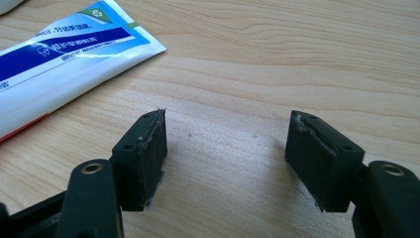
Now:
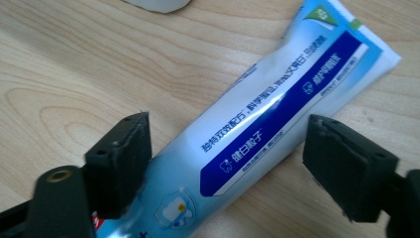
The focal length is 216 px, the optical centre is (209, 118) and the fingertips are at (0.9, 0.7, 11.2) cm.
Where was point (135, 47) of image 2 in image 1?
out of view
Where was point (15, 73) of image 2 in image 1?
out of view
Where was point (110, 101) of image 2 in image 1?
out of view
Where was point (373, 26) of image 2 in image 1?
[150, 26]
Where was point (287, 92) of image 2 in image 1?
[14, 51]
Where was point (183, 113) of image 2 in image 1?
out of view
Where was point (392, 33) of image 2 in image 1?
[162, 29]
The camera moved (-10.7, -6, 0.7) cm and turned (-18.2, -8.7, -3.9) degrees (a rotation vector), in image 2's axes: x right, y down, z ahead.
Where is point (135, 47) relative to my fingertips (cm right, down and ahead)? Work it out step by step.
Same point in image 1: out of view, so can't triangulate
Depth by eye ≈ 13.6 cm
Right of the camera = (x - centre x) · depth / focal length = (135 - 209) · 13.6 / 216 = -4.7 cm
Down from the camera = (y - centre y) · depth / focal length = (47 - 118) · 13.6 / 216 = -4.5 cm
From the fingertips = (right, down, depth) - fingertips = (-4.7, -4.5, 13.6) - (0.9, 0.7, 11.2) = (-5.6, -5.2, 2.4) cm
Between the fingers? no
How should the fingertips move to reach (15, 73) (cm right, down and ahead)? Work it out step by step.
Same point in image 1: out of view, so can't triangulate
Depth by eye ≈ 14.3 cm
Right of the camera ≈ -13.0 cm
Down from the camera ≈ -3.0 cm
From the fingertips = (right, down, depth) - fingertips = (-13.0, -3.0, 14.3) - (0.9, 0.7, 11.2) = (-13.9, -3.7, 3.1) cm
Between the fingers? no
